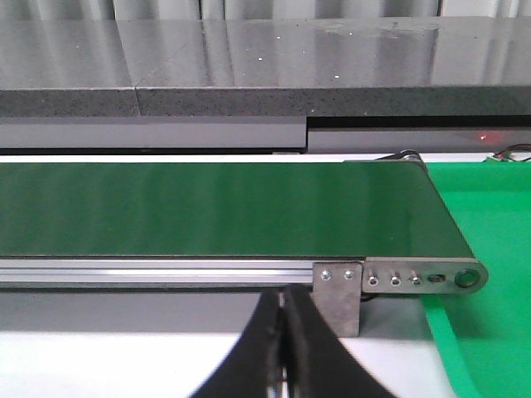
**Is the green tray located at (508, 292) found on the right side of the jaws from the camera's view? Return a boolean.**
true

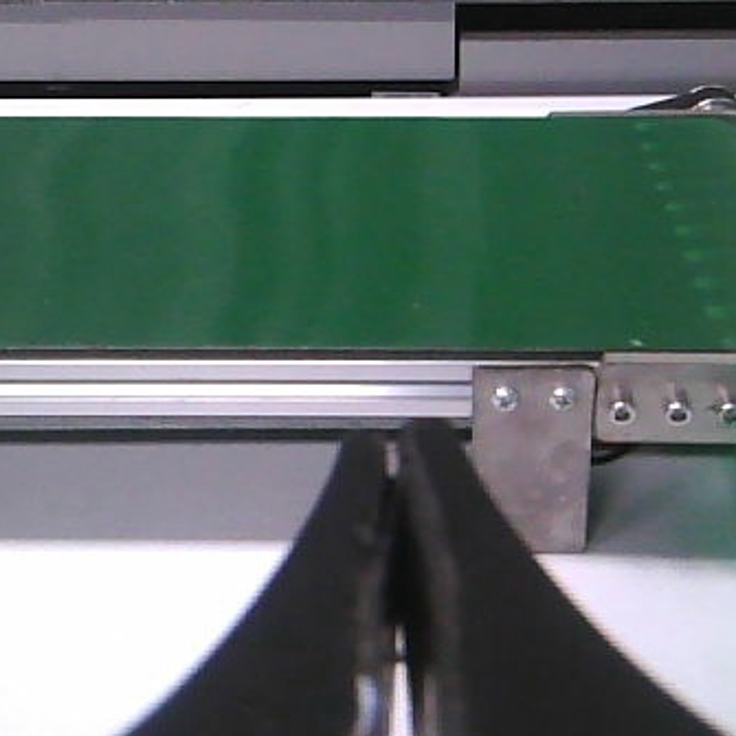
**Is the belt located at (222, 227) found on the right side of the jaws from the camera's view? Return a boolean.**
false

